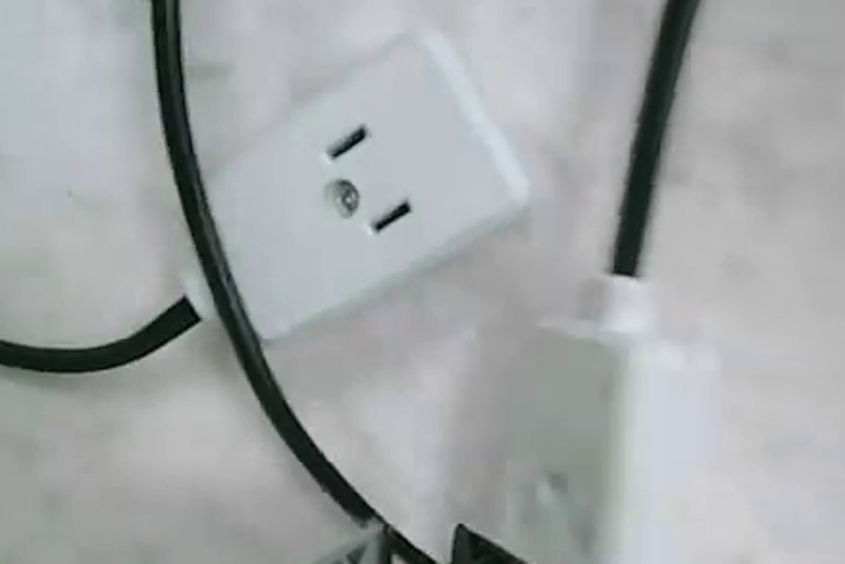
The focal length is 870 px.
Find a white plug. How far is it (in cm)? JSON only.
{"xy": [616, 447], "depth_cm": 13.2}
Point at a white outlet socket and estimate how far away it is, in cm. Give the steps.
Location: (364, 195)
Edges: (228, 259), (482, 114)
Span in pixels = √((482 − 228)² + (259 − 114)²) = 292 px
Actual span ≈ 4.1 cm
Distance = focal length × actual span / span in pixels = 870 × 4.1 / 292 = 12.2 cm
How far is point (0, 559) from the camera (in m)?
0.16
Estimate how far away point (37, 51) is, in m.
0.13
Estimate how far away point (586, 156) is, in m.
0.12
